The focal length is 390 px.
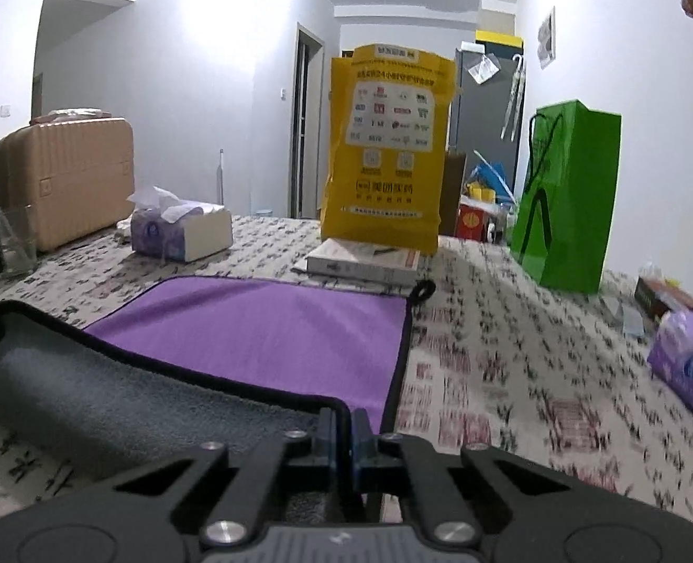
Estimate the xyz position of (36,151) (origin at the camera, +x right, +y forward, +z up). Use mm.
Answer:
(-503, 462, 234)

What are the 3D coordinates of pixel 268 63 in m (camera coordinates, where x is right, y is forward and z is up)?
(-0.616, 2.782, 1.796)

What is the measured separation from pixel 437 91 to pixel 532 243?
0.868ft

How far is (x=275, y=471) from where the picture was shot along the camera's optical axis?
0.074 metres

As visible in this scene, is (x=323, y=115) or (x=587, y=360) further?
(x=323, y=115)

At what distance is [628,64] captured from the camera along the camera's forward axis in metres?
0.852

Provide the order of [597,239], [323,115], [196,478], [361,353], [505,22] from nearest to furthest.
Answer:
[196,478] → [361,353] → [597,239] → [505,22] → [323,115]

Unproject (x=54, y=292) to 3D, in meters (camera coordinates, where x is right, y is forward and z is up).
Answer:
(-0.365, 0.389, -0.002)

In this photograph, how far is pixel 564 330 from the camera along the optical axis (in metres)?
0.368

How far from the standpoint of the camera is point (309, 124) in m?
4.002

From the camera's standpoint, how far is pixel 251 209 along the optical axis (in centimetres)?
296.9

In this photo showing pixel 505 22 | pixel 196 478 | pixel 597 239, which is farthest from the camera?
pixel 505 22

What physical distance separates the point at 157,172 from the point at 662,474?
3.498m

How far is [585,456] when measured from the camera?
195mm

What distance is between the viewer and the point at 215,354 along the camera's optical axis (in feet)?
0.930

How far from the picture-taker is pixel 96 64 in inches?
107.82

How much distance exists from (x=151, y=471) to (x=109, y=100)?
3902 mm

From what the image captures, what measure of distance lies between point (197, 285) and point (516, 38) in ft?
10.909

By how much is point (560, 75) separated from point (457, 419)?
6.951 ft

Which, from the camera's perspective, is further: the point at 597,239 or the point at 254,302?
the point at 597,239

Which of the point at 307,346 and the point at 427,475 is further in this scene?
the point at 307,346

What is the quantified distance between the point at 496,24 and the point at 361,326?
3.851m

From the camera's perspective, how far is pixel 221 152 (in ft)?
9.260
